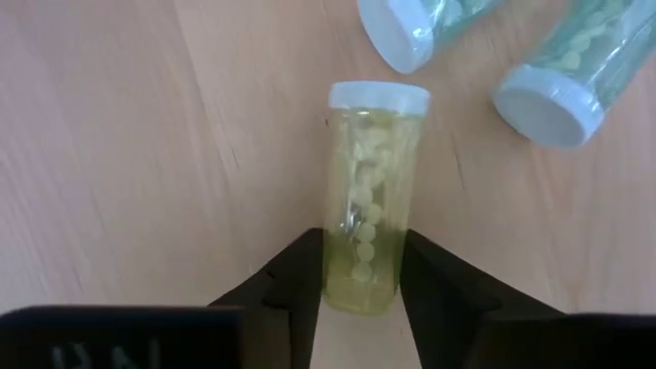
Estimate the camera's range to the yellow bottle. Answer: around 89 mm
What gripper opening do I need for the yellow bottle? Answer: around 23 mm
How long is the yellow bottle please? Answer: around 63 mm
